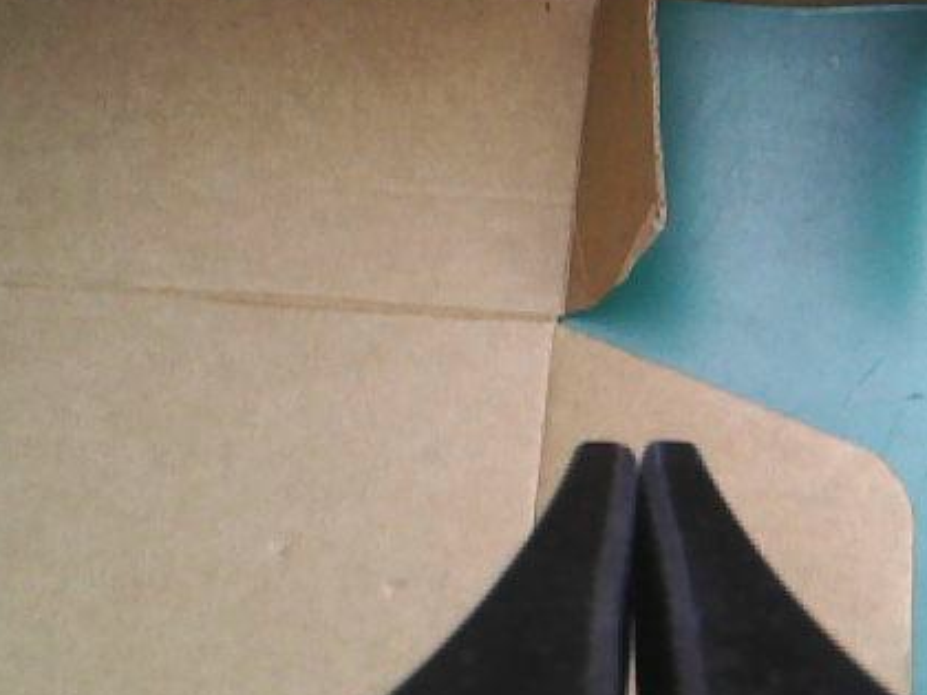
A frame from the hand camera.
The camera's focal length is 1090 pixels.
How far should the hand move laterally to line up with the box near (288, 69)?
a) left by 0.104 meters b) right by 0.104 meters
a) left by 0.104 meters
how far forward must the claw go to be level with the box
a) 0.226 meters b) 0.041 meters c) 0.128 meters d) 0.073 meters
a) 0.226 meters
